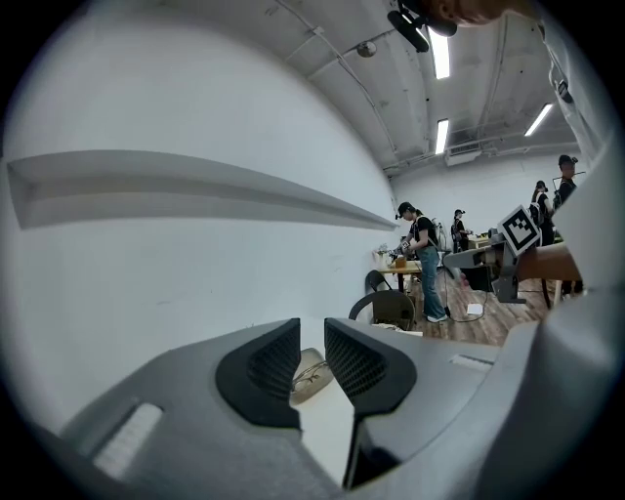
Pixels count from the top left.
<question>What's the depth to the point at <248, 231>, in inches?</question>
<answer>Estimated at 25.5 inches.</answer>
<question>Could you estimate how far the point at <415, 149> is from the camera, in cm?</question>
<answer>298.2 centimeters.</answer>
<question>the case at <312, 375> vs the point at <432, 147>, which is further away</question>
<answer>Looks like the point at <432, 147>.</answer>
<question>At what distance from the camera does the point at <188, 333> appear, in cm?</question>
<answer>38.8 centimeters.</answer>
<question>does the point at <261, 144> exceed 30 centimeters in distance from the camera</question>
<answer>Yes</answer>
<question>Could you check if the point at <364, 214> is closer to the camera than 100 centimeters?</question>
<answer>No</answer>
